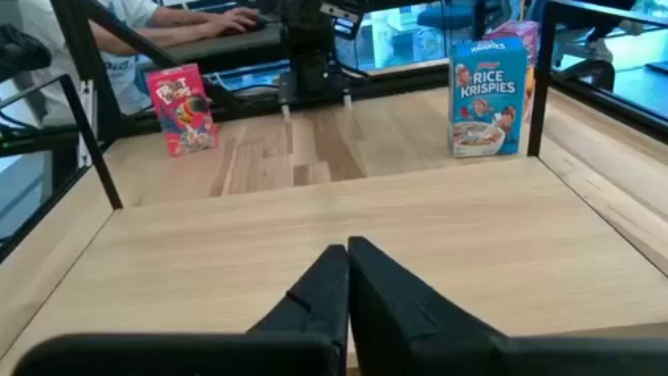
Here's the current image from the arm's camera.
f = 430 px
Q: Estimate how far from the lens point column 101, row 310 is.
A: 287 mm
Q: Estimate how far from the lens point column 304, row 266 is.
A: 304 mm
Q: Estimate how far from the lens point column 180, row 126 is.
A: 618 mm
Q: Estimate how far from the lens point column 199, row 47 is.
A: 1055 mm
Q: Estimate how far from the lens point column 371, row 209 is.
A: 360 mm
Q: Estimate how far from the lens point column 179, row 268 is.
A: 318 mm
